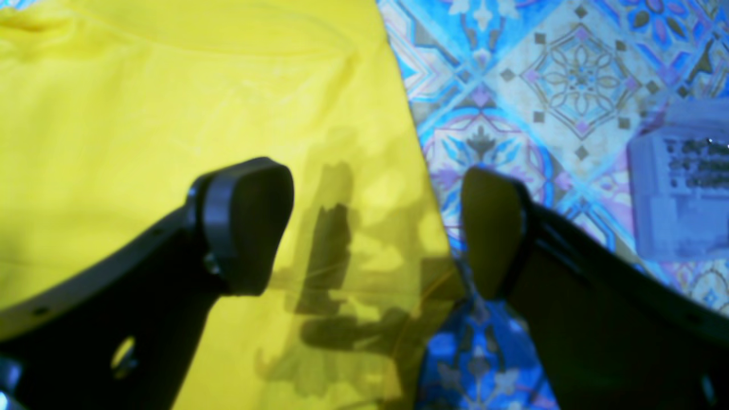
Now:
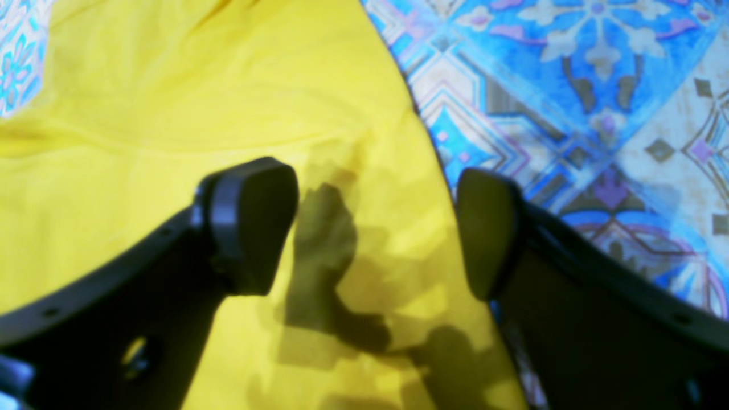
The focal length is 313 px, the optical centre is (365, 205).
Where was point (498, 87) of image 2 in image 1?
[422, 27]
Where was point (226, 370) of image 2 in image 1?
hidden
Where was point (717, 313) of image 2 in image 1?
[527, 162]
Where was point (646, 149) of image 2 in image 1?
[500, 73]
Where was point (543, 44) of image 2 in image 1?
[450, 3]
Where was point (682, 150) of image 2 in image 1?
[519, 75]
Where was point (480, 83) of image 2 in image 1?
[411, 24]
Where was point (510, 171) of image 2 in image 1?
[426, 81]
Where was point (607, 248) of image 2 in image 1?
[476, 128]
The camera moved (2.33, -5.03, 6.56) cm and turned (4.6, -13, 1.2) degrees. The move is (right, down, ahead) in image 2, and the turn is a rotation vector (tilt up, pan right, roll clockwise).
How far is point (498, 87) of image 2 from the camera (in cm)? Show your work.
Same point in image 1: (422, 27)
Lens distortion: small
Without the rotation = (422, 27) rotated by (-4.6, 13, -1.2) degrees = (492, 46)
Shift in y = 46 - 87 = -41 px
Pixels from centre = 46 - 205 = -159 px
Depth = (focal length · move down - pixels from centre · move ahead) / shift = (313 · (-5.03) - (-159) · 6.56) / (-41) = (-1574.39 - (-1043.04)) / (-41) = -531.35 / (-41) = 13.0 cm
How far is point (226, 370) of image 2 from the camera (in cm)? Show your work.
Same point in image 1: hidden, so can't triangulate
Depth by eye ≈ 13.1 cm
